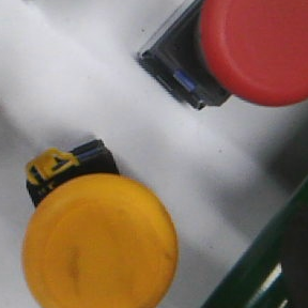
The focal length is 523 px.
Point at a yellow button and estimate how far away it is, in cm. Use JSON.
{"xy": [98, 249], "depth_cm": 12.6}
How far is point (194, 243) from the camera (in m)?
0.207
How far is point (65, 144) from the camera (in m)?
0.198
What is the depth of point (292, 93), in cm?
13.0
